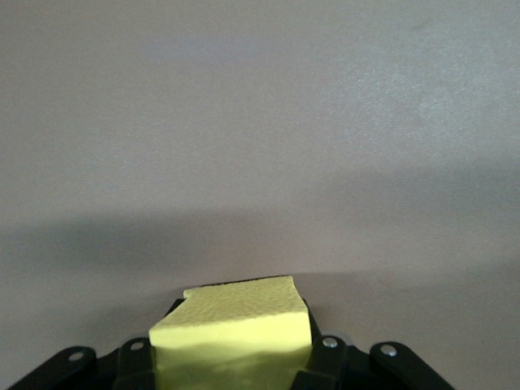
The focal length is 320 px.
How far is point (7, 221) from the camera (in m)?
0.182
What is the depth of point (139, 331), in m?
0.182
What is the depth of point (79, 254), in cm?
18.0
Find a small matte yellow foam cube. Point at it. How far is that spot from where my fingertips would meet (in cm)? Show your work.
Where the fingertips would meet: pixel (241, 310), depth ≈ 16.4 cm
Small matte yellow foam cube: pixel (239, 335), depth ≈ 11.4 cm
Forward = object depth - fingertip depth = 11.4 - 16.4 = -5.0 cm
Right of the fingertips ≈ 0.3 cm
Down from the fingertips ≈ -0.9 cm
Total distance = √(forward² + right² + down²) = √((-5.0)² + 0.3² + (-0.9)²) = 5.1 cm
